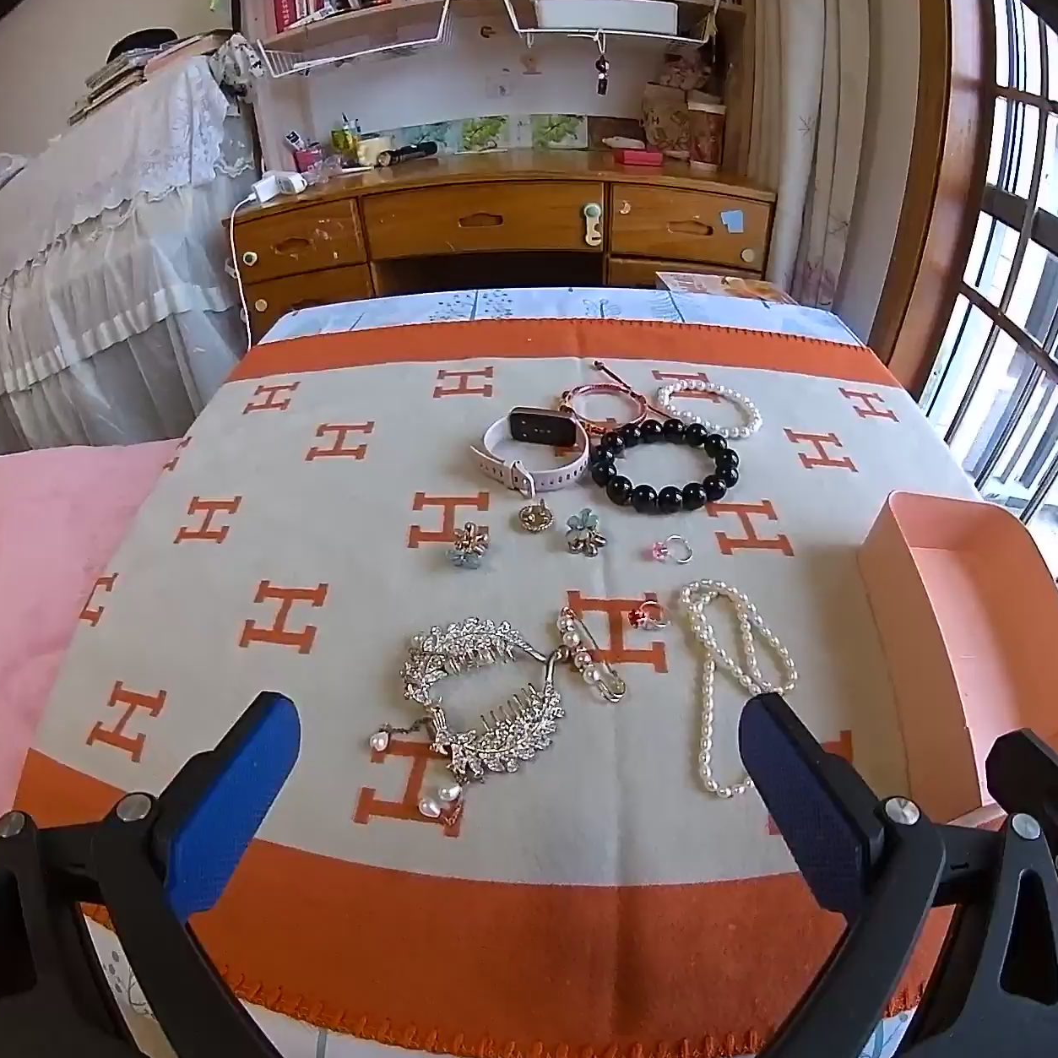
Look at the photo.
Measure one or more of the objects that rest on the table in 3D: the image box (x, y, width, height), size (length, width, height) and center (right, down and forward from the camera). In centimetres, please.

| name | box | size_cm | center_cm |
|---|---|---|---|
| flower earring | [567, 507, 40, 50] | [2.1, 1.4, 1.6] | [3.0, 0.2, 27.3] |

